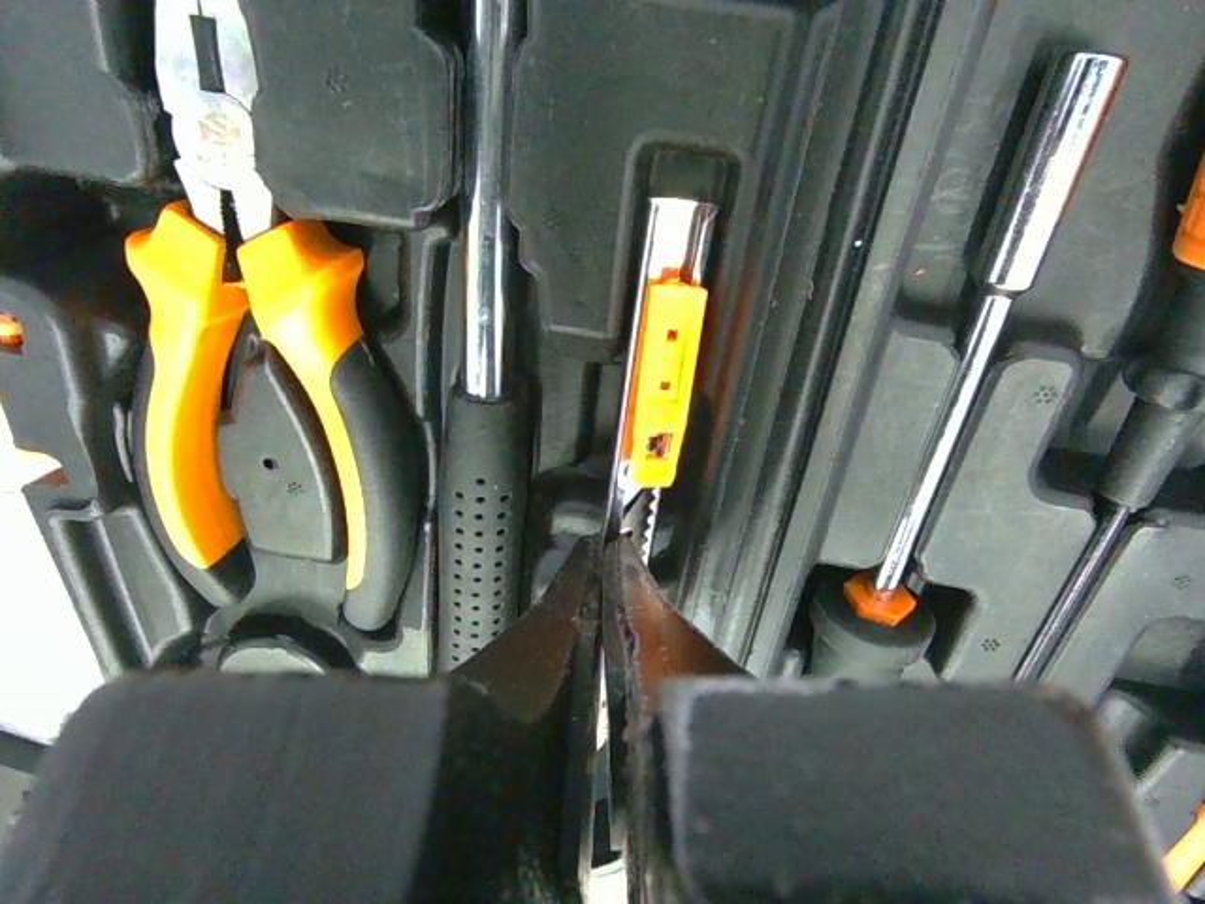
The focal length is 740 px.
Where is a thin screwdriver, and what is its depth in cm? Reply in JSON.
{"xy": [1081, 80], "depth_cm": 10.1}
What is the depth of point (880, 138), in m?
0.10
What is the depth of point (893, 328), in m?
0.12
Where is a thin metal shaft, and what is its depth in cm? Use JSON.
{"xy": [1094, 560], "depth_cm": 14.0}
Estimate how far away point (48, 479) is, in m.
0.15
